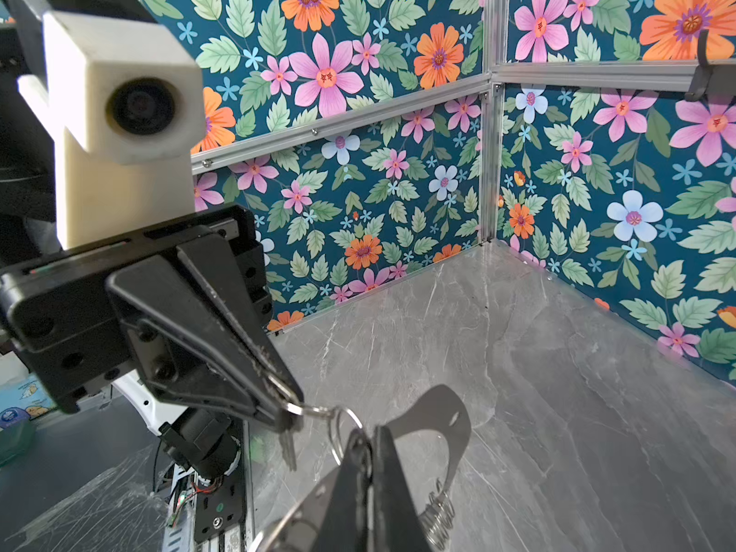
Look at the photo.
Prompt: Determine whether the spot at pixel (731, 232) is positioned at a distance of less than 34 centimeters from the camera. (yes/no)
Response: No

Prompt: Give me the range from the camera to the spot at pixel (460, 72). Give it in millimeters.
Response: Approximately 687 millimeters

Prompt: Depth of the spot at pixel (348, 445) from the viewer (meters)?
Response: Approximately 0.086 meters

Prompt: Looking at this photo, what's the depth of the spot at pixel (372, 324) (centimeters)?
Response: Approximately 71.1 centimeters

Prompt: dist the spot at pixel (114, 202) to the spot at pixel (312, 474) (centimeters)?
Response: Approximately 48.7 centimeters

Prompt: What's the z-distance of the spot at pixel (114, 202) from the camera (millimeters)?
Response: Approximately 119 millimeters

